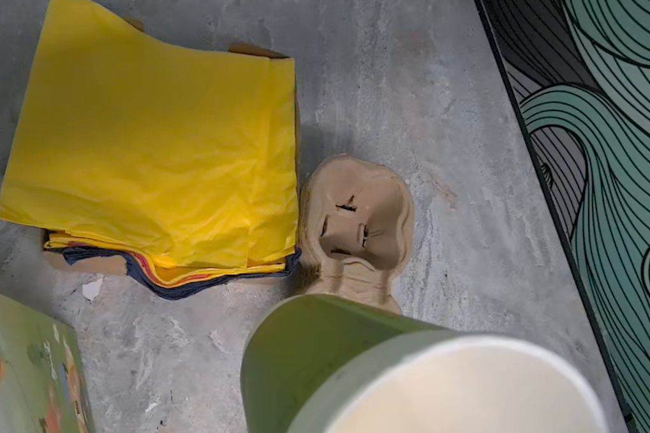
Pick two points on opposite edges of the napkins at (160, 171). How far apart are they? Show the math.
Actual size: about 21.1 cm
Endpoints: (129, 273), (197, 50)
Apparent size = sqrt((197 - 129)^2 + (273 - 50)^2) = 233 px
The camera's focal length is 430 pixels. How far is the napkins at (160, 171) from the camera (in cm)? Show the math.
Depth = focal length * actual size / apparent size = 430 * 21.1 / 233 = 38.9 cm
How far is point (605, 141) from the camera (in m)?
0.54
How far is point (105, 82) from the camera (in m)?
0.37
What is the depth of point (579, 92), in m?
0.55
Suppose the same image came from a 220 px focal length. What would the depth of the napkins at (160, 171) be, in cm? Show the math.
Depth = focal length * actual size / apparent size = 220 * 21.1 / 233 = 19.9 cm
